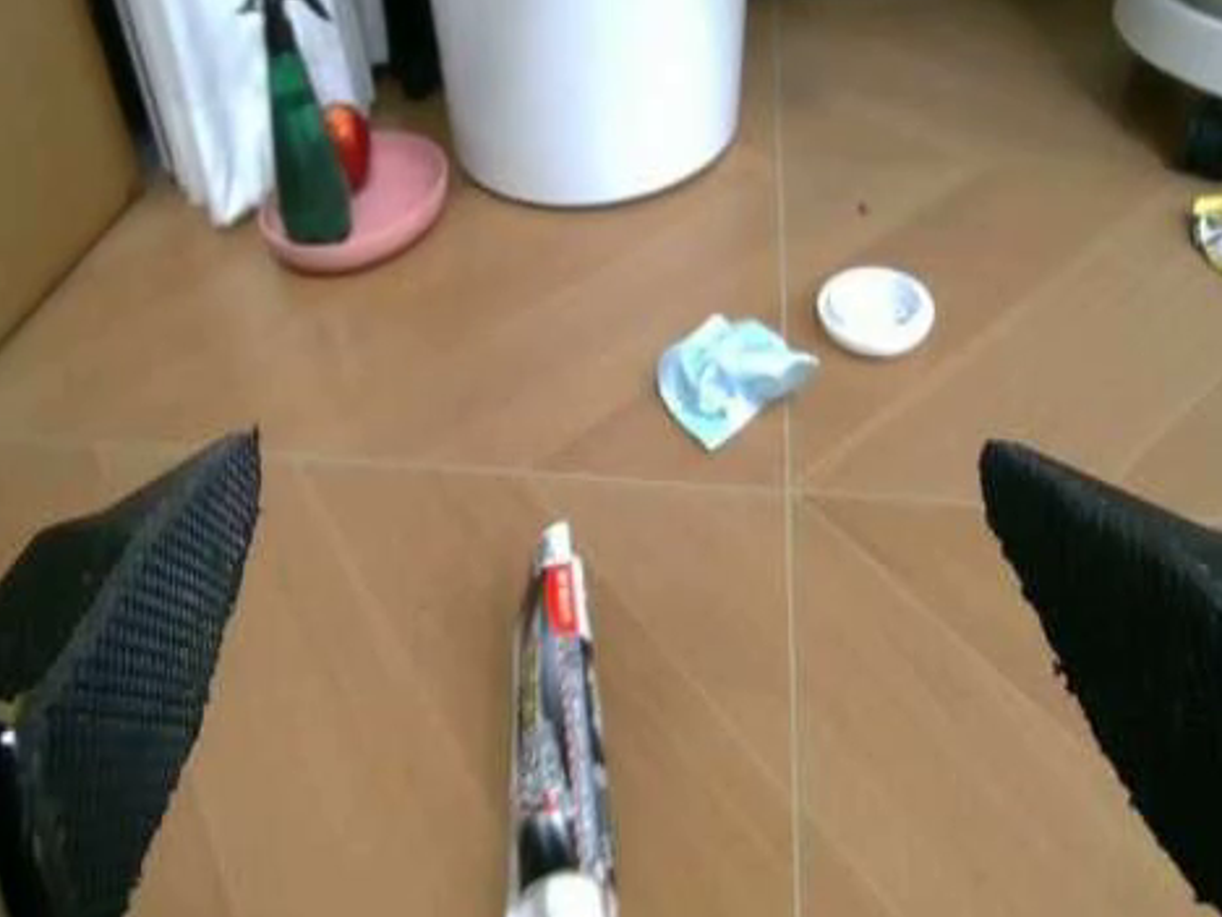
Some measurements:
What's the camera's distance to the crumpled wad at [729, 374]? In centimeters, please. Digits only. 68.7
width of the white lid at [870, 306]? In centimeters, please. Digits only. 9.8
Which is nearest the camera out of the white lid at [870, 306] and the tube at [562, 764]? tube
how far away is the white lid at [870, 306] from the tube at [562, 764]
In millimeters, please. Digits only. 439
